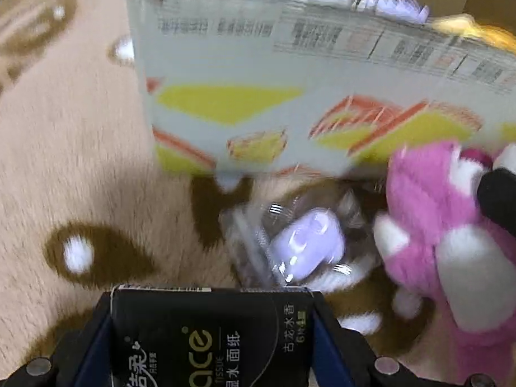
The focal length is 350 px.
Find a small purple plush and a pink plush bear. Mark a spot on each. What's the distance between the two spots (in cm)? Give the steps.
Small purple plush: at (315, 239), depth ≈ 18.4 cm
Pink plush bear: at (498, 295), depth ≈ 10.6 cm
Gap across the image ≈ 6.8 cm
Depth gap = 18.4 − 10.6 = 7.8 cm
Total distance = √(gap across the image² + depth gap²) = √(6.8² + 7.8²) = 10.3 cm
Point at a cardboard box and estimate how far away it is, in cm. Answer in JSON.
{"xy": [249, 83], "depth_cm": 14.1}
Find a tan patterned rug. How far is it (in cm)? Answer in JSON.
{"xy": [22, 164], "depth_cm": 20.1}
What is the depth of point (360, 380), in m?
0.07
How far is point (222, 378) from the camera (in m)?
0.10
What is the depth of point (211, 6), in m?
0.10
